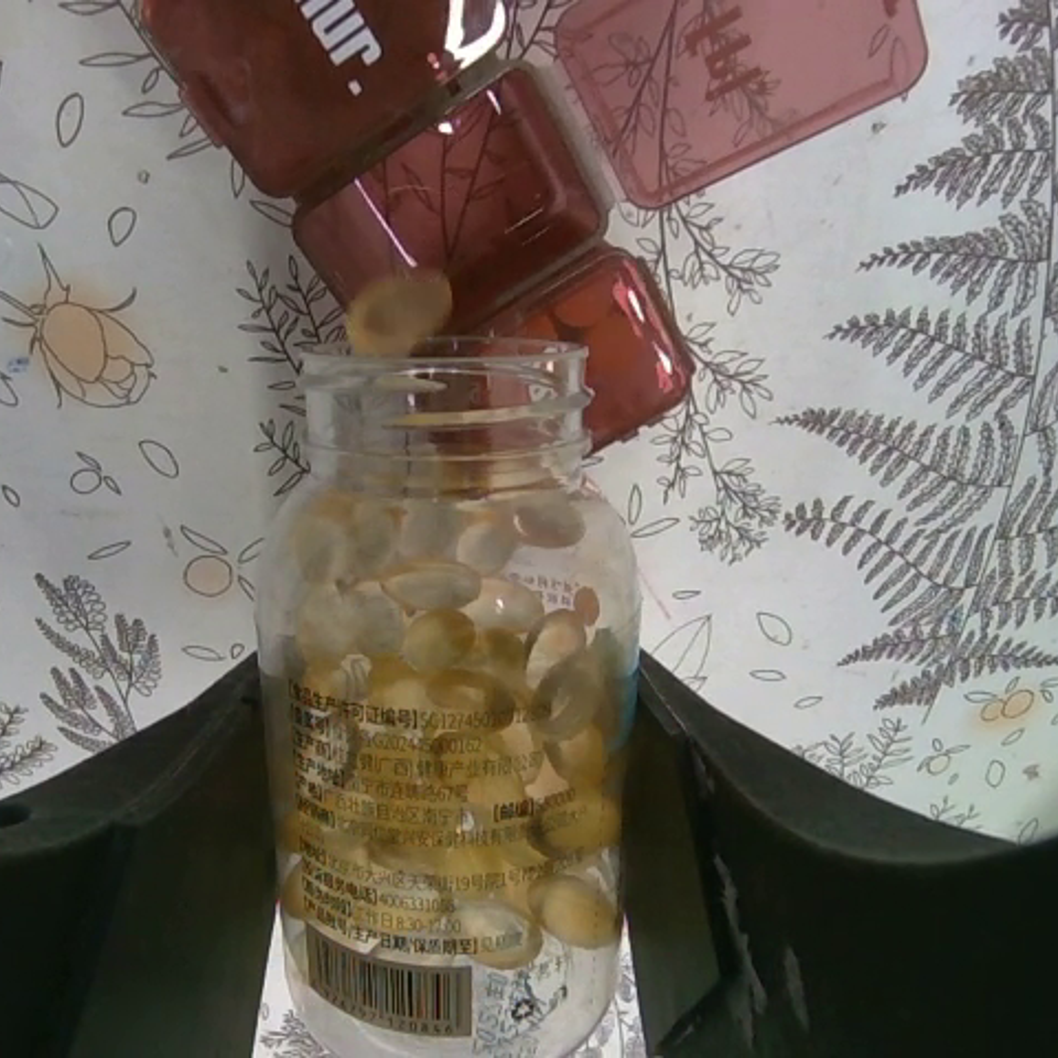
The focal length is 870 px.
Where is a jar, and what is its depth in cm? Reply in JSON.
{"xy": [448, 607], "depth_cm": 9.8}
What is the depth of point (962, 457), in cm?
17.3
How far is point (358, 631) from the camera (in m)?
0.099
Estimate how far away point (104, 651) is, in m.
0.171
